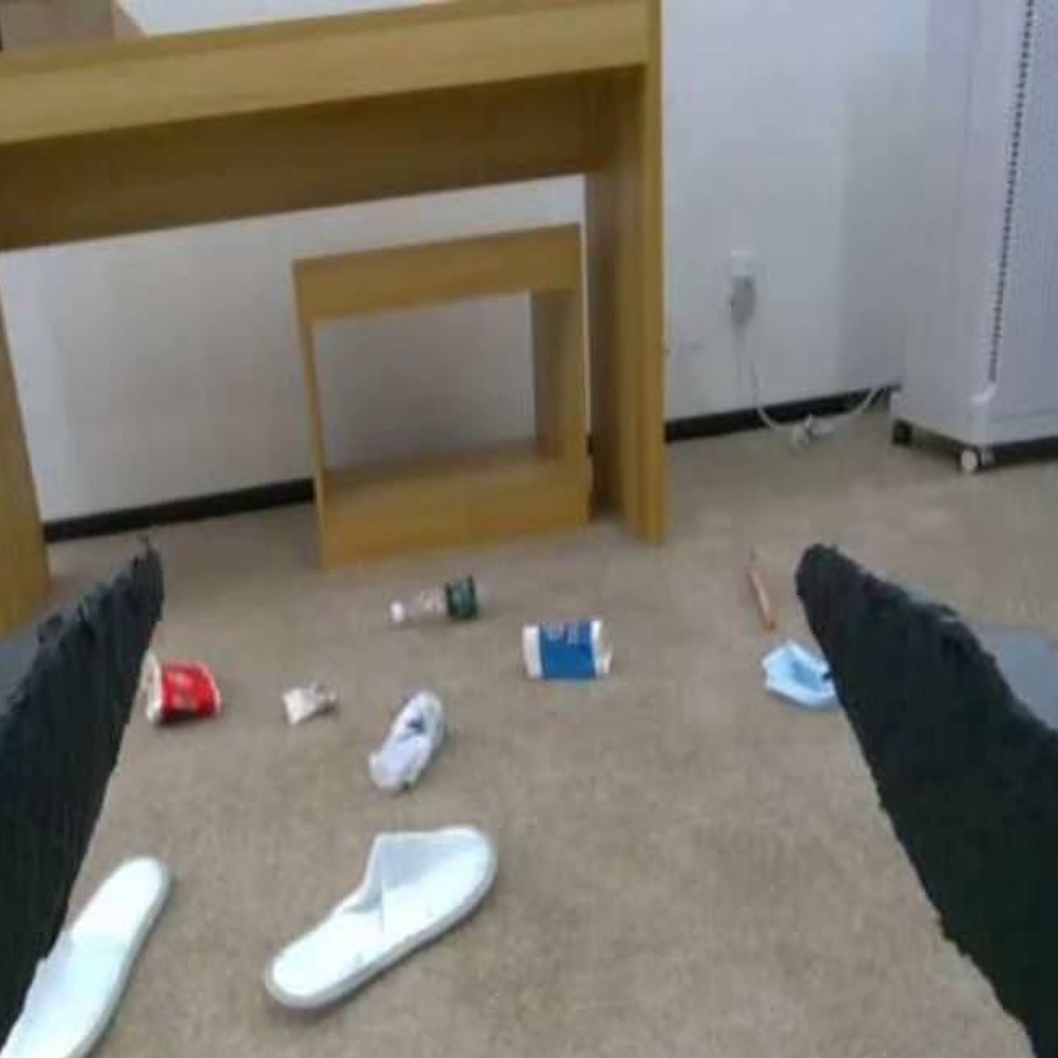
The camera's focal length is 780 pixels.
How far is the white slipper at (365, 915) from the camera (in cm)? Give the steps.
Physical span ≈ 24.8 cm
Endpoints: (266, 985), (483, 833)
Span in the image = √((483 - 266)² + (985 - 833)²) = 265 px
Depth = focal length · physical span / span in the image = 780 · 24.8 / 265 = 73.0 cm
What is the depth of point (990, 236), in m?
1.58
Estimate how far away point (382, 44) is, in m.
1.31
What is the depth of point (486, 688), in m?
1.15
